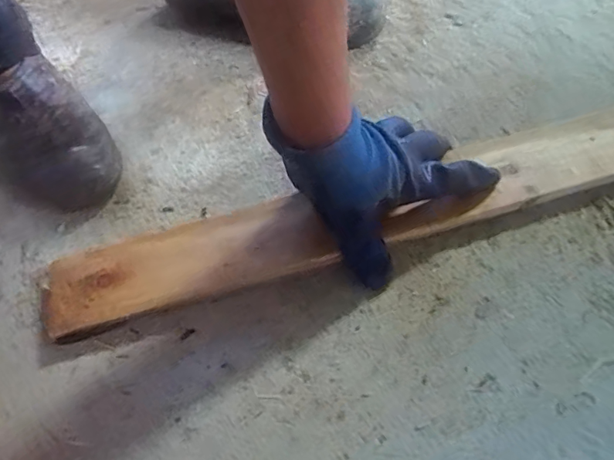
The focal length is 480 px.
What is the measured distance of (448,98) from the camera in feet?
1.471

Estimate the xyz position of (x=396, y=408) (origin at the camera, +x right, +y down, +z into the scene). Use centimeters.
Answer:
(6.0, 12.0, 32.1)

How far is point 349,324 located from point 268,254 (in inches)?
3.10

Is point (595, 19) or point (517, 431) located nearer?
point (517, 431)

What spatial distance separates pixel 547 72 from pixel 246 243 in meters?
0.339

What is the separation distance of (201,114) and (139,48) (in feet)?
0.395

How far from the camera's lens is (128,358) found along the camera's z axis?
33.9cm

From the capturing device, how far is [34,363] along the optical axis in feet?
1.113

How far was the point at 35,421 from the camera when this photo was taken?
0.322m

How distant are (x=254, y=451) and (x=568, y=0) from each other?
1.744ft

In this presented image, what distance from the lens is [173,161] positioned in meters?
0.419

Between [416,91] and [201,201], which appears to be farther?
[416,91]

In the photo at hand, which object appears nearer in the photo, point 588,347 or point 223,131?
point 588,347

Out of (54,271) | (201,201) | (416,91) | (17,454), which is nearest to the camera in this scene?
(17,454)

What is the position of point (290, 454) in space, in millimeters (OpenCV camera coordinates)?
(-11, 145, 309)

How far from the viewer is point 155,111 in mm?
447

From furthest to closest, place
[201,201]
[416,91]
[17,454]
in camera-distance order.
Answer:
[416,91]
[201,201]
[17,454]

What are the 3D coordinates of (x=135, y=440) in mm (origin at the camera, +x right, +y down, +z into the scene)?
(-114, 139, 314)

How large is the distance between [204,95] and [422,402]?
33.3 cm

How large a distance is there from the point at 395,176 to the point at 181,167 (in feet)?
0.650

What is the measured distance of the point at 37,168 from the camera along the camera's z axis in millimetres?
397

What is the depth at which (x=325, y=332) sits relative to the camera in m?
0.346

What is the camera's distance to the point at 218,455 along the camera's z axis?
0.309 m
